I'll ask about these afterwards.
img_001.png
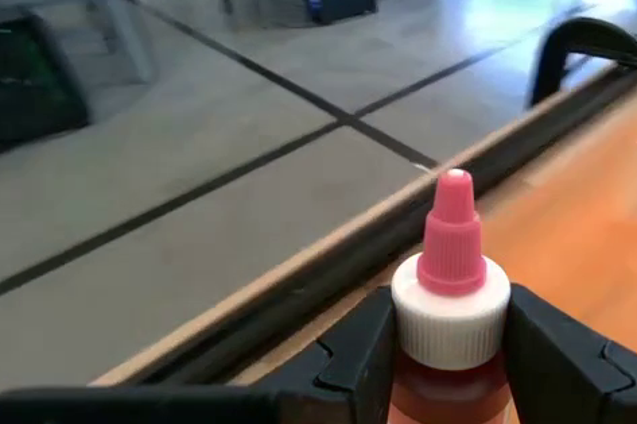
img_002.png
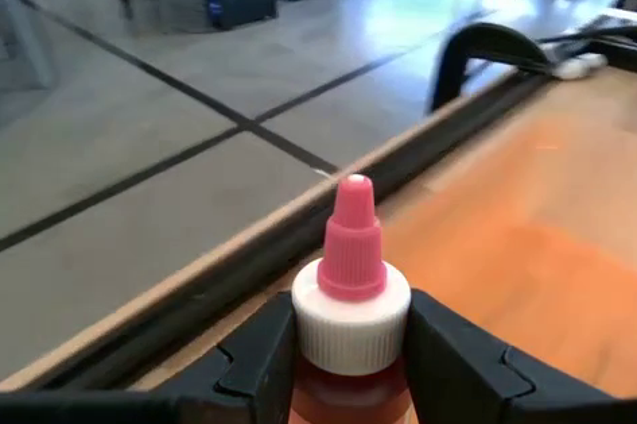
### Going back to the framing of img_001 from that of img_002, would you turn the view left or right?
left

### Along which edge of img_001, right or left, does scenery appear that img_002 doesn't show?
left

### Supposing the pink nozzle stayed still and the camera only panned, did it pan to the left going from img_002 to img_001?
yes

